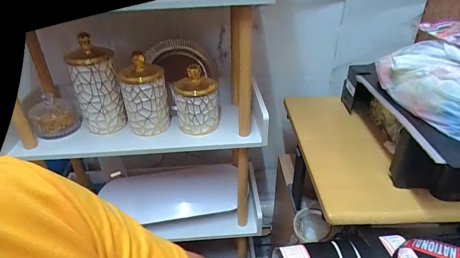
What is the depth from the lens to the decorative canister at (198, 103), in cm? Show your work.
Edge pixels: (193, 63), (197, 135)
Physical span parallel to the image plane ≈ 18.1 cm
Span in the image = sqrt((197 - 193)^2 + (135 - 63)^2) = 72 px
Focal length ≈ 310 px
Depth = focal length * physical span / span in the image = 310 * 18.1 / 72 = 77.9 cm
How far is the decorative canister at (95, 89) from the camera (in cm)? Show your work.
Edge pixels: (81, 32), (114, 132)
Physical span parallel to the image plane ≈ 26.9 cm
Span in the image = sqrt((114 - 81)^2 + (132 - 32)^2) = 105 px
Depth = focal length * physical span / span in the image = 310 * 26.9 / 105 = 79.4 cm
